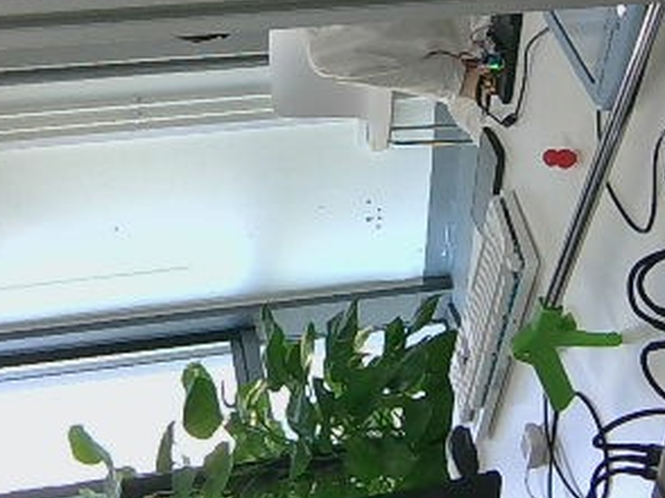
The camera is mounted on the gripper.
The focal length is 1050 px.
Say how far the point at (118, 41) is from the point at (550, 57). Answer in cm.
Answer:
75.2
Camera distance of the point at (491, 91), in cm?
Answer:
136.6
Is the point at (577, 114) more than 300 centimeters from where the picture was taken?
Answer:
no
